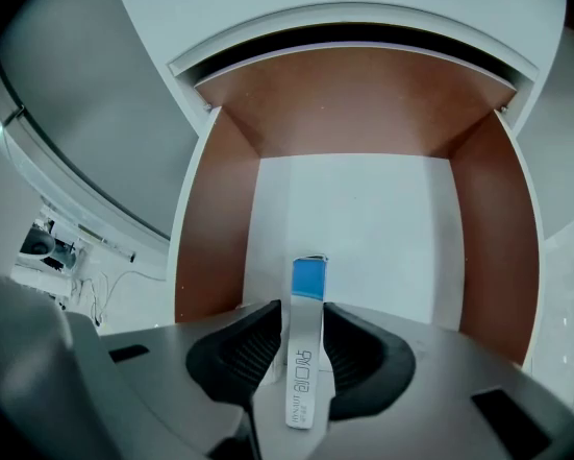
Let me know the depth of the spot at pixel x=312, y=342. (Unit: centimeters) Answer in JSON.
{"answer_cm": 9.9}
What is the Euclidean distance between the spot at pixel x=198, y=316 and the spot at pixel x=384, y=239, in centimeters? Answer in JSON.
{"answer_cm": 20.6}
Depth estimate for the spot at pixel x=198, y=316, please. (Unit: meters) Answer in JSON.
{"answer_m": 0.124}
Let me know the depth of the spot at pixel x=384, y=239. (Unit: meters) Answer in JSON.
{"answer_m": 0.160}
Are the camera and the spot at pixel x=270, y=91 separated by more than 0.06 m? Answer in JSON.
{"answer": true}
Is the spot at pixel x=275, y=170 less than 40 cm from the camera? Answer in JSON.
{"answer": true}
